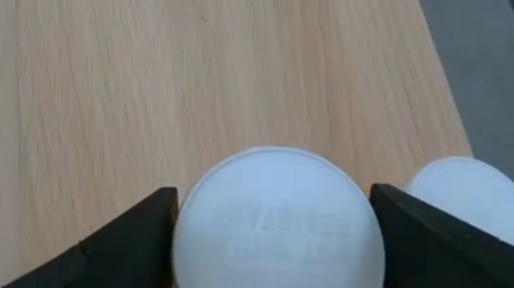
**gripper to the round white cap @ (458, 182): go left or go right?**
right

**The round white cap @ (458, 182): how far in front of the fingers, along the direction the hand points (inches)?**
about 0.5 in

